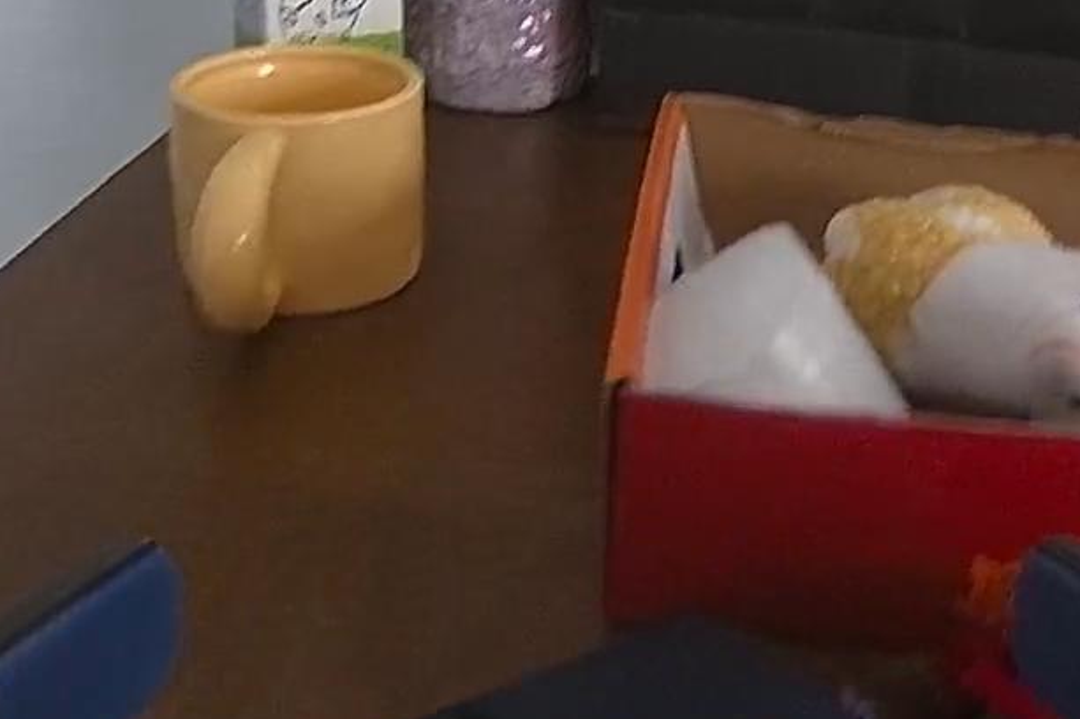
If the gripper ignored the item closer to the image's bottom edge, which of the yellow mug or the yellow-and-white plush toy would it pick? -> the yellow mug
If the photo is trimmed a little at a time from the bottom, which of the yellow mug or the yellow-and-white plush toy gets cut off first? -> the yellow-and-white plush toy
If the gripper drifted off the yellow-and-white plush toy and ended up over the yellow mug, which way did it drift, left or right? -> left
If the yellow-and-white plush toy were mistakenly moved to exactly where the yellow mug is, would it shift to the left or right? -> left
